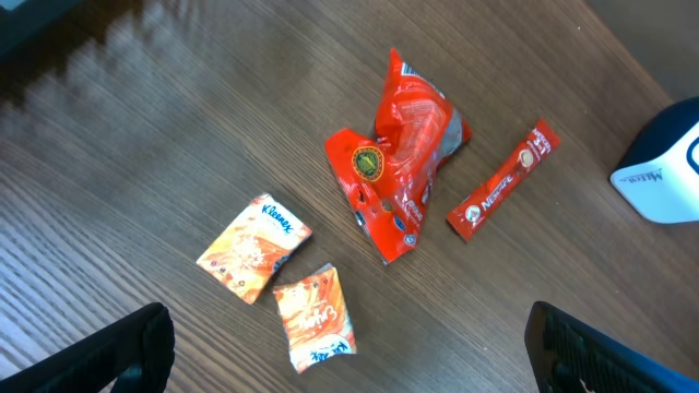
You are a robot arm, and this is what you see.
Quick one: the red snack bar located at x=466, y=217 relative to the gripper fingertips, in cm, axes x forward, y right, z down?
[23.7, 11.0, -1.5]
